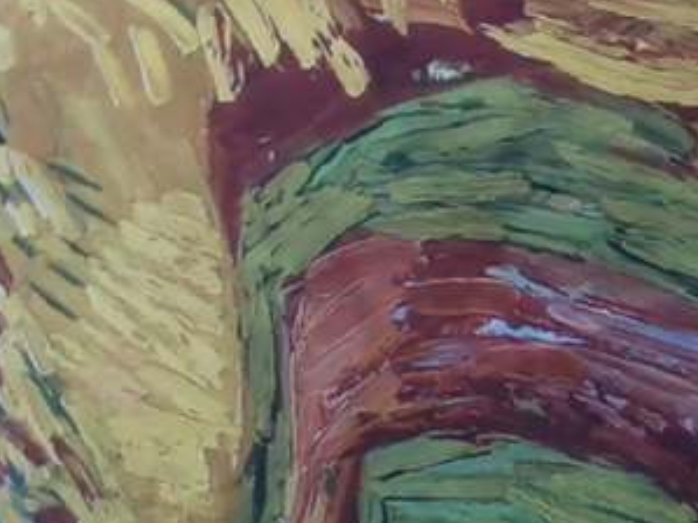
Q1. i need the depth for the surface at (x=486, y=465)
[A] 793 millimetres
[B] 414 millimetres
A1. [B]

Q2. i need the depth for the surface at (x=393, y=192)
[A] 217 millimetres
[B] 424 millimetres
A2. [B]

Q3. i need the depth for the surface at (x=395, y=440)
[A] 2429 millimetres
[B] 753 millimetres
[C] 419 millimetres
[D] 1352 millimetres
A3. [C]

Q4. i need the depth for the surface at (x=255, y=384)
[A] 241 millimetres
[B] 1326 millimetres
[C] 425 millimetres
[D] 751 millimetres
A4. [C]

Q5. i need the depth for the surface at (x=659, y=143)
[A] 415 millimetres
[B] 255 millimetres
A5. [A]

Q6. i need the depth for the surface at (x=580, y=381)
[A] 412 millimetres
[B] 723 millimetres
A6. [A]

